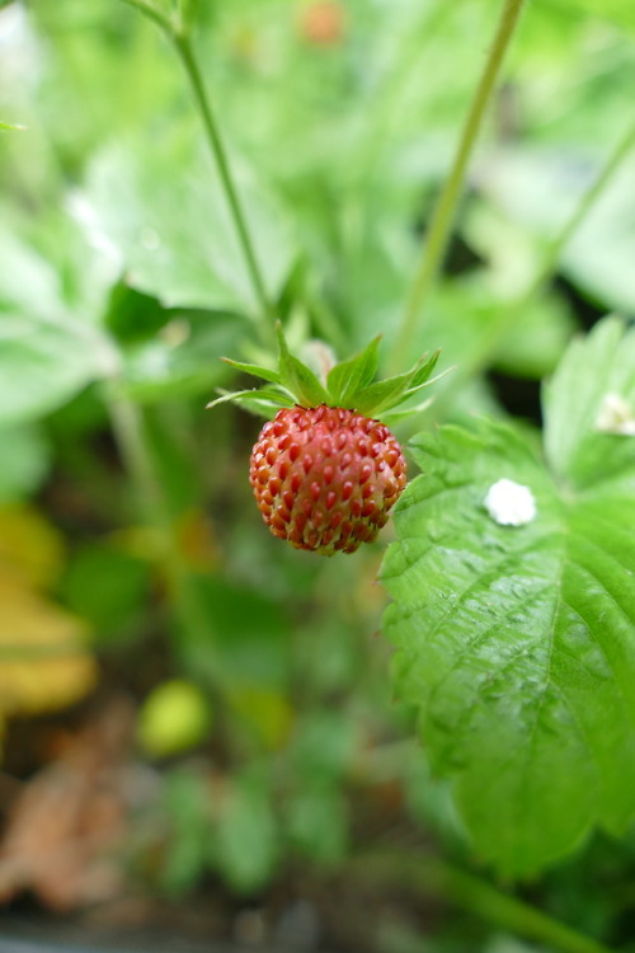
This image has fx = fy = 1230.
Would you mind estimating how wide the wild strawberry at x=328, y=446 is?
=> ~13 mm
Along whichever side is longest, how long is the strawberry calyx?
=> ~16 mm
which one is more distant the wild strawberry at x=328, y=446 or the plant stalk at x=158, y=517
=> the plant stalk
